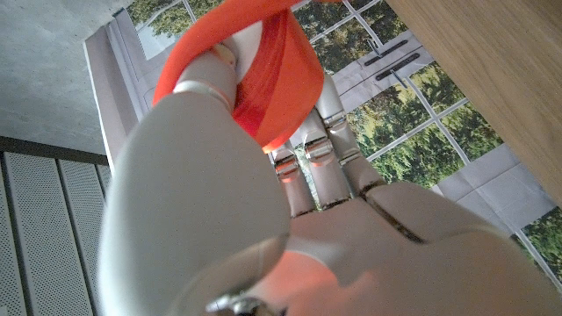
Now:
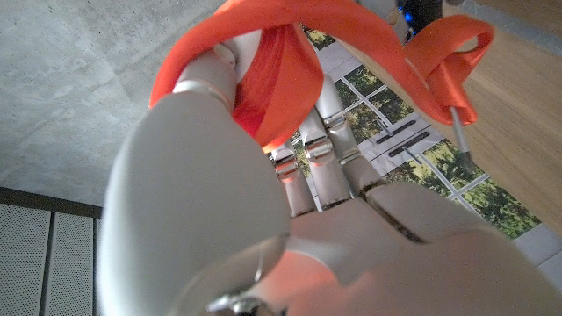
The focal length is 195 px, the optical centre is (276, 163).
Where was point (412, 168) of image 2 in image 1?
[397, 92]
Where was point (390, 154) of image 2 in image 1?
[377, 78]
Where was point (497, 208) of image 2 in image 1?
[469, 131]
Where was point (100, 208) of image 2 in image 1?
[61, 148]
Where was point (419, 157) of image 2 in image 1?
[405, 81]
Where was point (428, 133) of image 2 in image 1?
[419, 55]
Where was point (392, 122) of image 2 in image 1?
[383, 42]
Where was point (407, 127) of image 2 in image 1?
[397, 48]
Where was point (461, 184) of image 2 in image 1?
[441, 109]
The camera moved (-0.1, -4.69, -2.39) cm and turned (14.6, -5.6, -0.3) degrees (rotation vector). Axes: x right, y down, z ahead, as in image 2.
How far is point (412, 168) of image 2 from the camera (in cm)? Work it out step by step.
Same point in image 1: (397, 92)
Lens distortion: small, but non-square pixels can throw off triangulation
Estimated depth ≈ 49.5 cm
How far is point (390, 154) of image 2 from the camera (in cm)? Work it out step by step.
Same point in image 1: (377, 78)
Lens distortion: small, but non-square pixels can throw off triangulation
Estimated depth ≈ 52.0 cm
